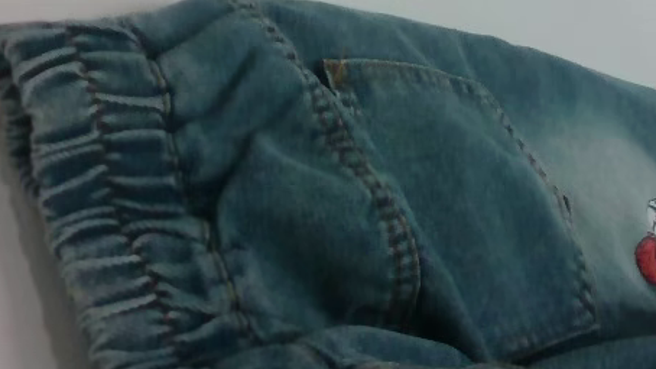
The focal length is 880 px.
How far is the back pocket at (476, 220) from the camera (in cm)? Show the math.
Real size ≈ 12.6 cm
Edges: (422, 67), (525, 355)
Apparent size = sqrt((525 - 422)^2 + (355 - 67)^2) = 306 px
Depth = focal length * real size / apparent size = 880 * 12.6 / 306 = 36.2 cm
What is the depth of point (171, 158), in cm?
25.7
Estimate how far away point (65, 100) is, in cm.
23.5
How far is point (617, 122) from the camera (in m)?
0.503
